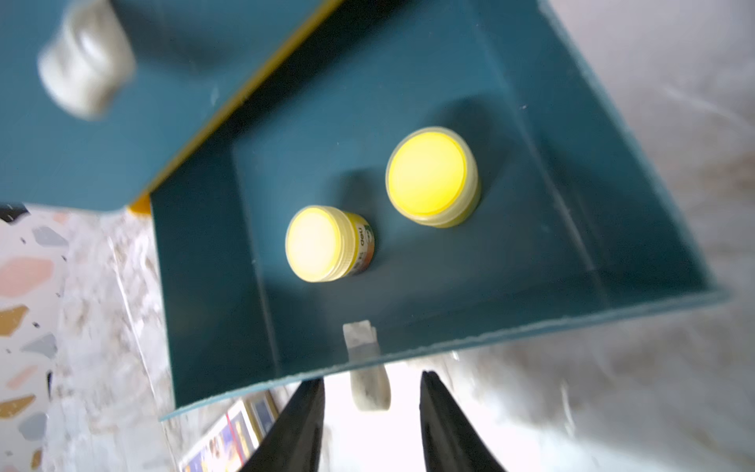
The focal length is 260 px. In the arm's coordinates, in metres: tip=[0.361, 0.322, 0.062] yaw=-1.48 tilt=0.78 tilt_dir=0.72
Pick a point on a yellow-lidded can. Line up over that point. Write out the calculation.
Yellow-lidded can: at (431, 172)
Where the gripper would land: (418, 353)
Gap right in the image ≈ 0.022 m
Gap up in the image ≈ 0.072 m
Image right, in the arm's axes = (cos(yaw), sin(yaw)) = (cos(-1.48), sin(-1.48)) = (0.091, -0.996)
Image up, in the arm's axes = (-sin(yaw), cos(yaw)) = (0.996, 0.091)
Move = gap right · image right + gap up · image up = 0.022 · (0.091, -0.996) + 0.072 · (0.996, 0.091) = (0.074, -0.015) m
Target = tip + move = (0.361, 0.322) + (0.074, -0.015) = (0.435, 0.307) m
Distance to move = √(0.074² + (-0.015)²) = 0.076 m
Lined up already (within 0.02 m)? 0.076 ≥ 0.02, so no
